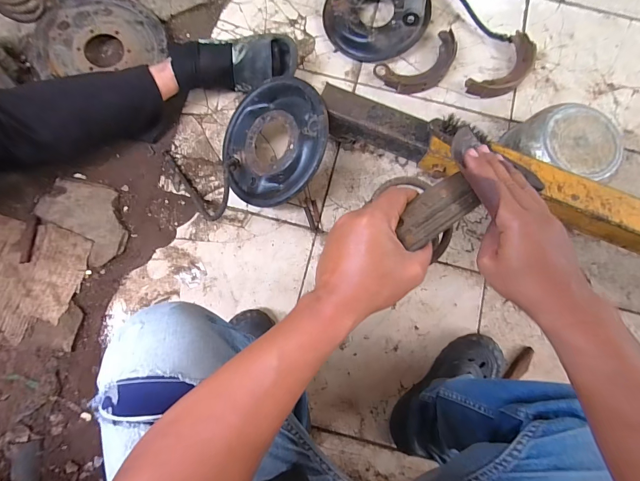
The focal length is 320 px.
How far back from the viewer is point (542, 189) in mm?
576

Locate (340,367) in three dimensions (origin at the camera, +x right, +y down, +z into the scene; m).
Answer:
(0.044, 0.271, 0.677)

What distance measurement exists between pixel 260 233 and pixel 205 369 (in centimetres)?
47.8

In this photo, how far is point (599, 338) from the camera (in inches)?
9.65

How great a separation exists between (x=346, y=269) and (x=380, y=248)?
3.2cm

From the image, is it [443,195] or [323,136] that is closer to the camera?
[443,195]

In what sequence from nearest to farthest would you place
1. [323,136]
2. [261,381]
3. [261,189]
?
[261,381], [323,136], [261,189]

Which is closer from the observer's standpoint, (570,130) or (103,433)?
(103,433)

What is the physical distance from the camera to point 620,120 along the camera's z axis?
2.579ft

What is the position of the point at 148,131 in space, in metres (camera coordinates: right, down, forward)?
(-0.411, -0.261, 0.760)

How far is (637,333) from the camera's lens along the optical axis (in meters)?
0.72

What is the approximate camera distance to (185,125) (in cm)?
77.9

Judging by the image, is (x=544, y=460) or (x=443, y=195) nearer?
(x=443, y=195)

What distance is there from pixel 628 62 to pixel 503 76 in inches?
13.53

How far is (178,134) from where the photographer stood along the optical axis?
774 mm

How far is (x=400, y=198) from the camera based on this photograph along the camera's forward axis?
0.852 feet

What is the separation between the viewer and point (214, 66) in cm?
70.2

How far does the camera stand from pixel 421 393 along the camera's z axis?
1.880 feet

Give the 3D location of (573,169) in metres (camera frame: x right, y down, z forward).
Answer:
(0.515, -0.143, 0.643)

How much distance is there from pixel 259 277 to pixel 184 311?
1.343 feet

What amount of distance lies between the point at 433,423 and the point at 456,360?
15.1 centimetres

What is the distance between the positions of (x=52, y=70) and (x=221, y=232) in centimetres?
55.8

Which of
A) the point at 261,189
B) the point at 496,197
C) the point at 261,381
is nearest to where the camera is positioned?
the point at 261,381
